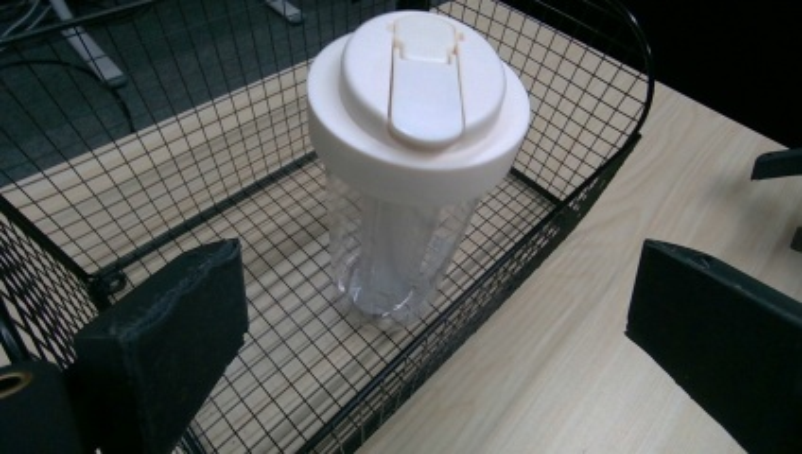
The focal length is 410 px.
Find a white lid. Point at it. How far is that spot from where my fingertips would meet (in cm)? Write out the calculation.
Where the fingertips would meet: at (436, 254), depth ≈ 11.4 cm
White lid: at (418, 99), depth ≈ 13.0 cm
Forward = object depth - fingertip depth = 13.0 - 11.4 = 1.6 cm
Right of the fingertips ≈ -0.4 cm
Down from the fingertips ≈ -4.8 cm
Straight-line distance = √(forward² + right² + down²) = √(1.6² + (-0.4)² + (-4.8)²) = 5.1 cm
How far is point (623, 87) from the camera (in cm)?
48.2
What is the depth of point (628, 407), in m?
0.269
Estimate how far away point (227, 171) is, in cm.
36.4
